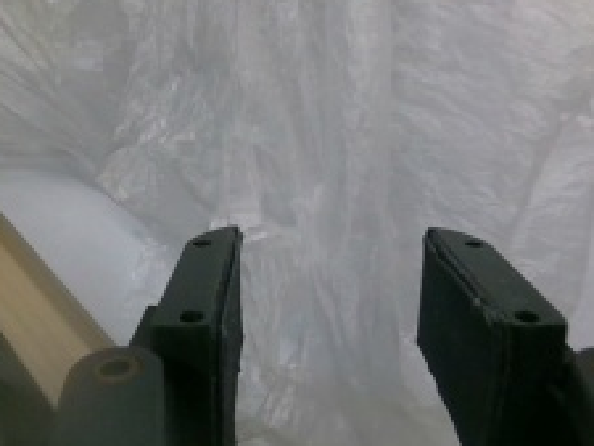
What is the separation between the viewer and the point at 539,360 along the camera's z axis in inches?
2.87

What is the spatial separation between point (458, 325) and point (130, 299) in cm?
15.6

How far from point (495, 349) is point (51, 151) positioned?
0.834 feet

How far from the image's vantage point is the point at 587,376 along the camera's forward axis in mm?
69

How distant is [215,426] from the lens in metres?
0.074

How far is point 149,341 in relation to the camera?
0.074 meters

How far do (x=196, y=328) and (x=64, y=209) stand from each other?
0.210 meters

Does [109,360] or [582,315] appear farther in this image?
[582,315]

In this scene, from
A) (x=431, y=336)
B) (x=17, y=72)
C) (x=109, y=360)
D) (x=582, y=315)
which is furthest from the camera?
(x=17, y=72)

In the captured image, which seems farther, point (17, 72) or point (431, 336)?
point (17, 72)

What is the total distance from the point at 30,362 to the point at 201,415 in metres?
0.167

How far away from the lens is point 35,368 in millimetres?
210

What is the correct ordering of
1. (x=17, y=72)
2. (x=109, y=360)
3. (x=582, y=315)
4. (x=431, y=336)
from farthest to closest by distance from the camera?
(x=17, y=72)
(x=582, y=315)
(x=431, y=336)
(x=109, y=360)

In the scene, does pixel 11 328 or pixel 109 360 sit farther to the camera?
pixel 11 328

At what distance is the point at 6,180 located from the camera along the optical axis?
279 millimetres

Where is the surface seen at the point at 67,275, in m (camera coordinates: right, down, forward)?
(-0.092, 0.021, 0.227)

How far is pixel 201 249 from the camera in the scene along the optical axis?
0.095 m

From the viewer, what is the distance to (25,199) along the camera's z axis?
26.6 cm

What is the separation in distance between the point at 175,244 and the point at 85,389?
0.168 metres

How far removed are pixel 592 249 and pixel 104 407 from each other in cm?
21.0

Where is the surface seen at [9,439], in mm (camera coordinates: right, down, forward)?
(-150, 113, 290)

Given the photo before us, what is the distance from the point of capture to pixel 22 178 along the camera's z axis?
280mm

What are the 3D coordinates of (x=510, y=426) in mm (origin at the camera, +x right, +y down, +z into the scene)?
(28, 27, 76)
